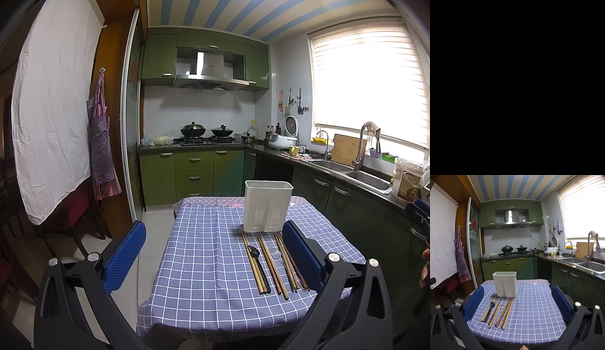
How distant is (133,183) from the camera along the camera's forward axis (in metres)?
1.45

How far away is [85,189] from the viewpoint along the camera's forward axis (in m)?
1.09

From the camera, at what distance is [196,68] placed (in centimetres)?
184.8

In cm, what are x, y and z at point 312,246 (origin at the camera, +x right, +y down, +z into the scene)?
(5.7, 4.0, 7.7)

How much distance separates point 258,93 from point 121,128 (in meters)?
2.15

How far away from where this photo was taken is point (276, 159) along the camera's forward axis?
4.771 ft

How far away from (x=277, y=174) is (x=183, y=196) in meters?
1.15

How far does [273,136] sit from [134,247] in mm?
1917

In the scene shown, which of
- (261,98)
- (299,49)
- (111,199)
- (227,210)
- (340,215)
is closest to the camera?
(227,210)

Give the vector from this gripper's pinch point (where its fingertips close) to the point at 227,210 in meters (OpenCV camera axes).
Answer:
(0.055, 0.099, 0.518)

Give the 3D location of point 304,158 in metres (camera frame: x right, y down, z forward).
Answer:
(0.810, -0.163, 1.321)

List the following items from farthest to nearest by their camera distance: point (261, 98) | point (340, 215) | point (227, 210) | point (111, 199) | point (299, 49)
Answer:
point (261, 98) → point (299, 49) → point (111, 199) → point (340, 215) → point (227, 210)

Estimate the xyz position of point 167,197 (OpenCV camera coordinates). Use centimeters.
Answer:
(-56.6, 26.1, 196.8)

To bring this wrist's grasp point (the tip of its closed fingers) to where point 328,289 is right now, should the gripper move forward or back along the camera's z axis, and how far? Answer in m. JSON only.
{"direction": "back", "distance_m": 0.086}

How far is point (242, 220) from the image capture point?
1.891 ft

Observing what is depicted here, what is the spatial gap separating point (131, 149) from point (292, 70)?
2.16 metres

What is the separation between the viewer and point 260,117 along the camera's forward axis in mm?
2408

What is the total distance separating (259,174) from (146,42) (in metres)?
2.13

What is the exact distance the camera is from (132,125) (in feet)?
4.94

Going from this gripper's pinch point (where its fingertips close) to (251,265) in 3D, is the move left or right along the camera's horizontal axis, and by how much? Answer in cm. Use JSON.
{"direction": "right", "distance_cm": 9.5}

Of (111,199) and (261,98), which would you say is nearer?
(111,199)

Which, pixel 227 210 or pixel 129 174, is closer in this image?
pixel 227 210

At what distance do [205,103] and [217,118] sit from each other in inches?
11.95

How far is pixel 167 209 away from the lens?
6.637 feet

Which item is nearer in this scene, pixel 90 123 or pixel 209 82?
pixel 90 123

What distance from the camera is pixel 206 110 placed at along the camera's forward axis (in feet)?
7.54

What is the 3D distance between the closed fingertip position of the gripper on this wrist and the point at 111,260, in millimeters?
83
